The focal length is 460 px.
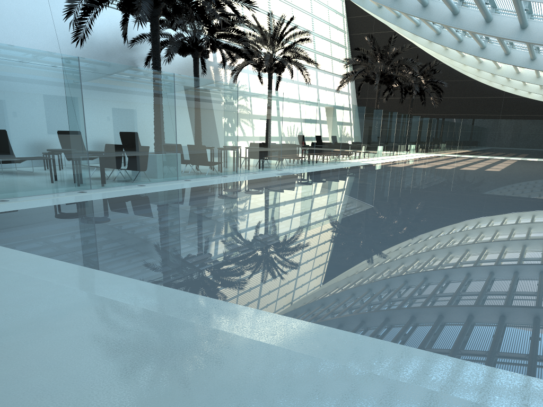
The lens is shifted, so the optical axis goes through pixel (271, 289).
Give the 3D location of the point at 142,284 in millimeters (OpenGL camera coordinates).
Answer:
(-1194, 43, -4274)

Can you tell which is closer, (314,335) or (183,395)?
(183,395)

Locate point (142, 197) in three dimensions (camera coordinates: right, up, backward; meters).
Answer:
(-2.69, 1.92, -9.63)

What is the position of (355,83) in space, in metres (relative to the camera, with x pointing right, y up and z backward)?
(7.17, 17.59, -39.45)

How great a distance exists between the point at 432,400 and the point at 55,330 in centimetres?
246

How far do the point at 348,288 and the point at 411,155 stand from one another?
3115 cm

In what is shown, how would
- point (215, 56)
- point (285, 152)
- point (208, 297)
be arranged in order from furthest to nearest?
point (215, 56), point (285, 152), point (208, 297)

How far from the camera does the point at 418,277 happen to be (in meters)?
4.76

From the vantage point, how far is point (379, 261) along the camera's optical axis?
17.5ft

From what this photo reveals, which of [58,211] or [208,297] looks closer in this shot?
[208,297]

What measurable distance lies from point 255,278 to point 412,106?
125 feet

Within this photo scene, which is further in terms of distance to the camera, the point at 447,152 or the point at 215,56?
the point at 447,152

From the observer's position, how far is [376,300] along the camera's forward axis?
407cm

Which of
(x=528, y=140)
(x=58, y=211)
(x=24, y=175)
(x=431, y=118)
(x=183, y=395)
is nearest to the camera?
(x=183, y=395)

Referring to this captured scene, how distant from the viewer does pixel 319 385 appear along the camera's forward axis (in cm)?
260

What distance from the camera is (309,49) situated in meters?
32.3

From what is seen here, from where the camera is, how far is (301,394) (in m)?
2.50

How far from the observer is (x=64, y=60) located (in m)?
9.08

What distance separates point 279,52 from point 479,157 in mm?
16262

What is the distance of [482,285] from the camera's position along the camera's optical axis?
4.58m

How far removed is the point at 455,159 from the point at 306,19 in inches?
558

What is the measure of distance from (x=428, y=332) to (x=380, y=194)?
8.35 m

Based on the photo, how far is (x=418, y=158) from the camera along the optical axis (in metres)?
30.0
